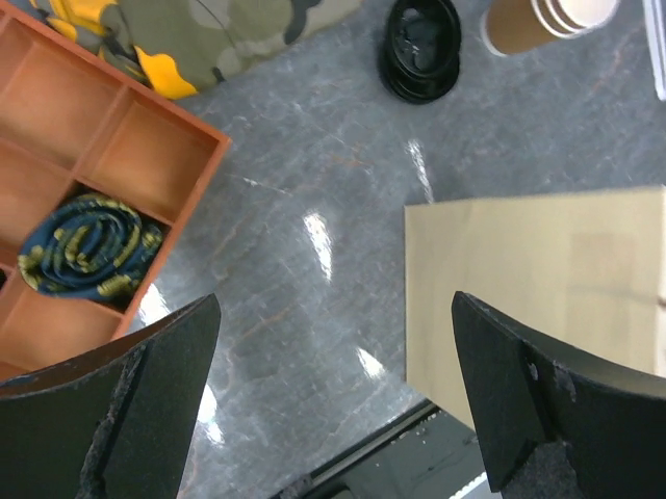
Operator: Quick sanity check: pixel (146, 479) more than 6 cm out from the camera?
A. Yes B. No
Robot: A.
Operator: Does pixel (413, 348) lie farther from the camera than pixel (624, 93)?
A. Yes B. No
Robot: B.
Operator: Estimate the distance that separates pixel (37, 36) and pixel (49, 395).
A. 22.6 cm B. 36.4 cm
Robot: B.
